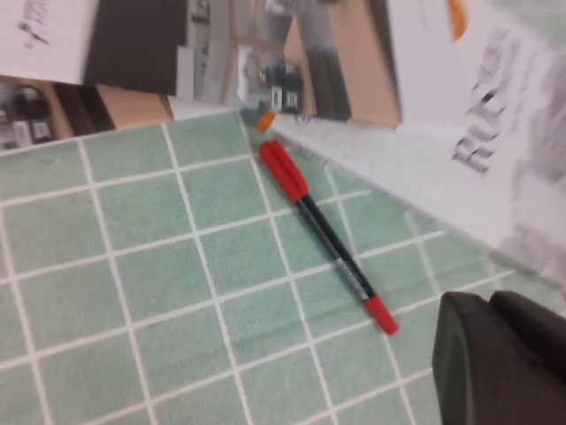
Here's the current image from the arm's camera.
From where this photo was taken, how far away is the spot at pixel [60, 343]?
0.259 m.
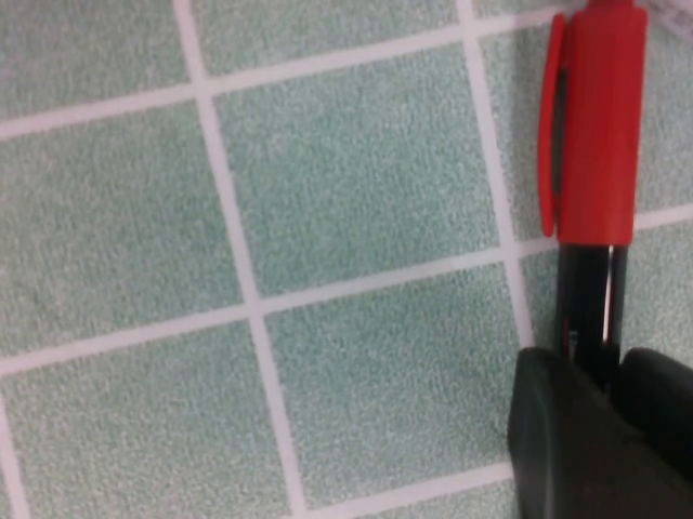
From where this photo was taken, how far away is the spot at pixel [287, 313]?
0.114 m.
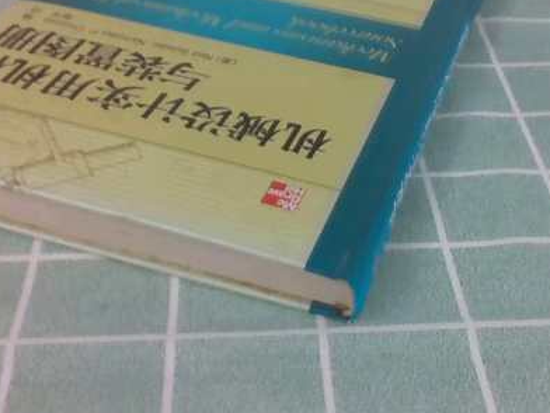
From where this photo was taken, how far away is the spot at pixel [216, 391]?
0.259 m.
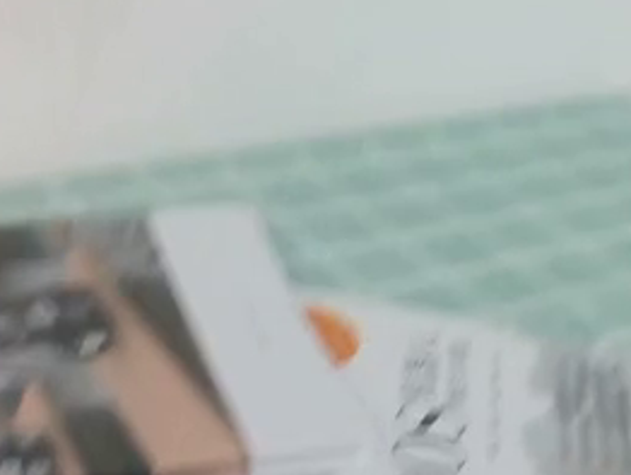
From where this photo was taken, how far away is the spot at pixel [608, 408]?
0.612 m.
